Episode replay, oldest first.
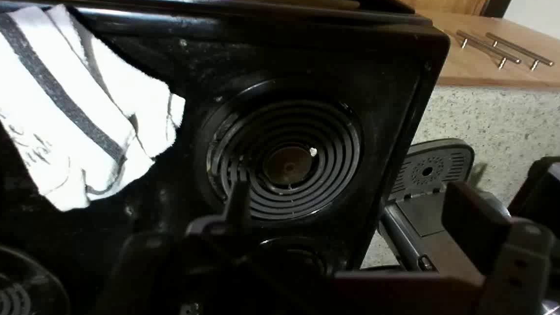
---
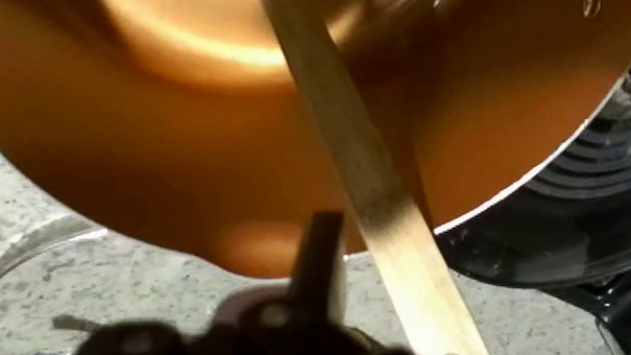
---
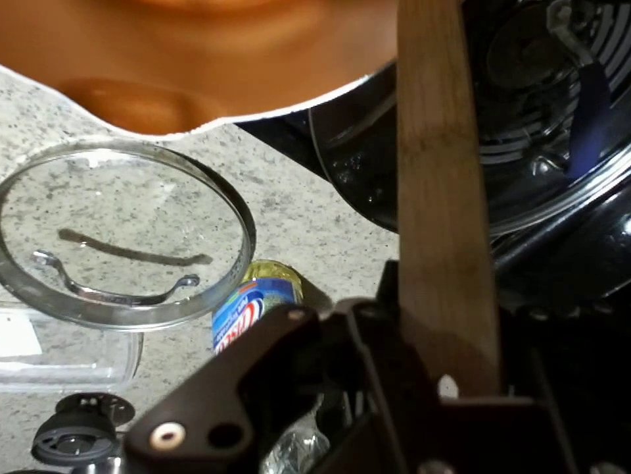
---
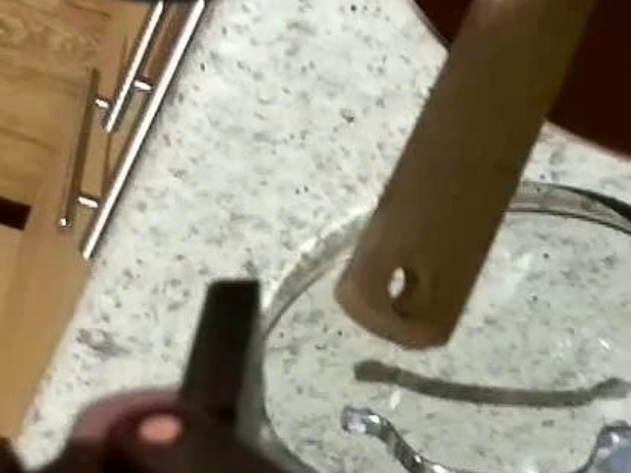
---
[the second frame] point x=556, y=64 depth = 299 millimetres
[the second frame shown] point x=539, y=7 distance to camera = 317 millimetres
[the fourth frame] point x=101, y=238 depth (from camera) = 517 millimetres
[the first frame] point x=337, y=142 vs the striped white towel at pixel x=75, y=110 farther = point x=337, y=142
